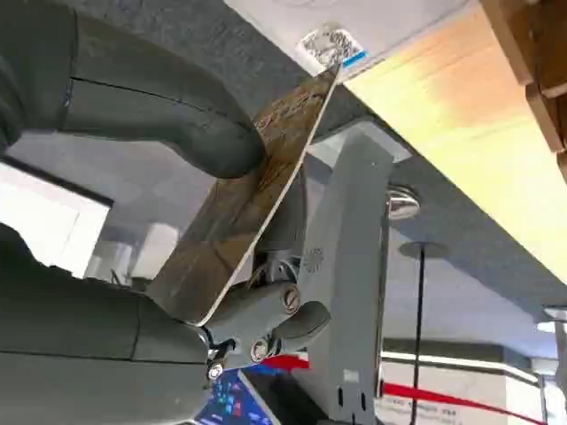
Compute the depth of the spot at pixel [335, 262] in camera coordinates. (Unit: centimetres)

123.3

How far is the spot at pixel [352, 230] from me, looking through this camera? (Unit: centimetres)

131.0

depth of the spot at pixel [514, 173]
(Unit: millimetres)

293

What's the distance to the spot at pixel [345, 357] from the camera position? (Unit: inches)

45.6

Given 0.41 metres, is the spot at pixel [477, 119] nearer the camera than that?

yes

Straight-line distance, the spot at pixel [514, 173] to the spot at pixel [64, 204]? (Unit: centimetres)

267.9

